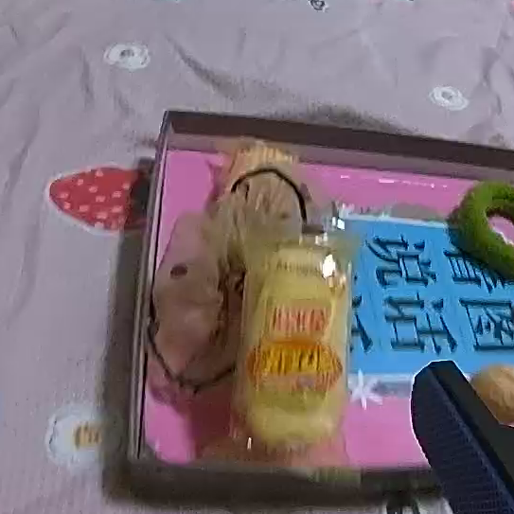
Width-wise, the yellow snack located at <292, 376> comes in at 4.0 cm.
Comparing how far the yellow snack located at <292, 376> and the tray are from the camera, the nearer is the yellow snack.
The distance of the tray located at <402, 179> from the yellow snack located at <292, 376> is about 22.1 cm.
